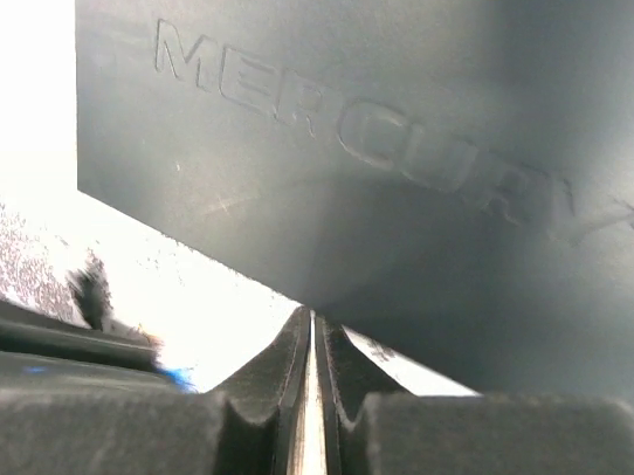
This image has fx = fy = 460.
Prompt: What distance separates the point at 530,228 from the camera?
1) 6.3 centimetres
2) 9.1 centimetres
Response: 2

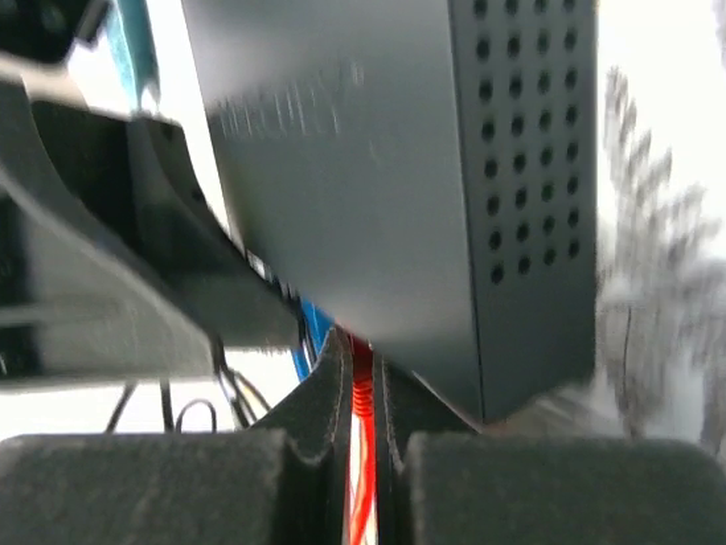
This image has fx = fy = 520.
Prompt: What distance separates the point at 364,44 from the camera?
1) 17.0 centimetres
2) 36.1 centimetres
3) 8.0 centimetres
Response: 3

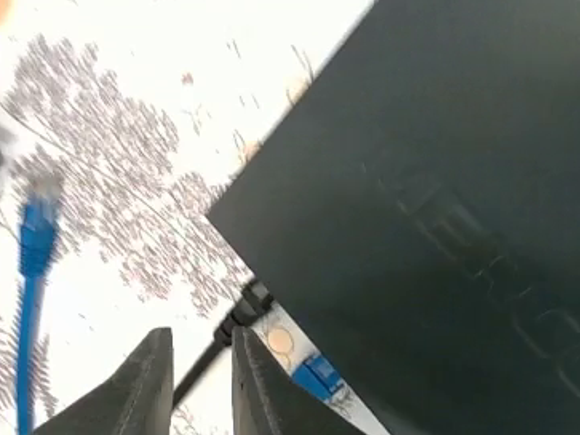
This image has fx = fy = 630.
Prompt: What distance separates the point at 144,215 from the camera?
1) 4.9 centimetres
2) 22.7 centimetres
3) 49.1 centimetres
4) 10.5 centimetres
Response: 2

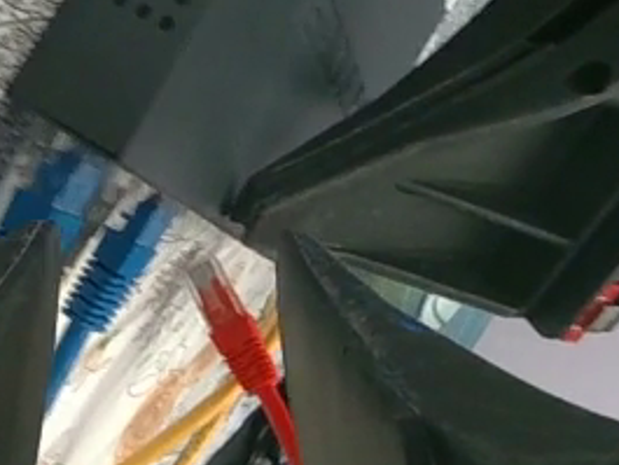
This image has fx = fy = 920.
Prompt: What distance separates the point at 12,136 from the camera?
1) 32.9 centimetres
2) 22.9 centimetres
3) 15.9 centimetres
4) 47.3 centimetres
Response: 3

